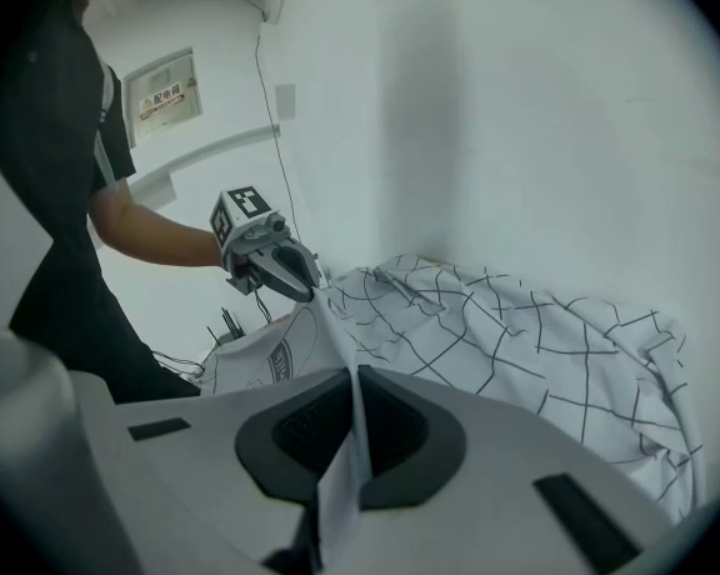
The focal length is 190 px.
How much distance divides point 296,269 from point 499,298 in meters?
0.323

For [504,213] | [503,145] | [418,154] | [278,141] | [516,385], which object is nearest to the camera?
[516,385]

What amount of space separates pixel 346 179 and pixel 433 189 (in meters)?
0.384

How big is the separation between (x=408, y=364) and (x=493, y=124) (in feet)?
1.293

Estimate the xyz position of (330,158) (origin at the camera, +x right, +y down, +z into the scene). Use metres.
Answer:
(-0.120, -0.521, 0.663)

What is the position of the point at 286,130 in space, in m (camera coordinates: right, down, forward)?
(-0.425, -0.896, 0.848)

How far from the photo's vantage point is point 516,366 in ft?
0.579

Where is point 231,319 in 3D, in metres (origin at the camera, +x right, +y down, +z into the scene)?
(-0.852, 0.220, 1.121)

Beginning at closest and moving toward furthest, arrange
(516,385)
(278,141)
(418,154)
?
(516,385)
(418,154)
(278,141)

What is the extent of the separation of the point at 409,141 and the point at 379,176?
0.148 metres

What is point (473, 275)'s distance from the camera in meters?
0.299

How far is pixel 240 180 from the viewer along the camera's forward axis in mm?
866

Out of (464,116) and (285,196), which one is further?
(285,196)

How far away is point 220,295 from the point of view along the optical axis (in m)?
1.045

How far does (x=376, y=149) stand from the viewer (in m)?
0.446

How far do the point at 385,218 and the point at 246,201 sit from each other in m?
0.408

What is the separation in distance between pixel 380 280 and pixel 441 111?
0.366 metres

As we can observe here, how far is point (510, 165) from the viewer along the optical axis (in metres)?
0.220

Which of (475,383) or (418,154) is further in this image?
(418,154)

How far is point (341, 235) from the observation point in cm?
84.6

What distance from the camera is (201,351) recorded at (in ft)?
3.601

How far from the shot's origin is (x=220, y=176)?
0.809 metres
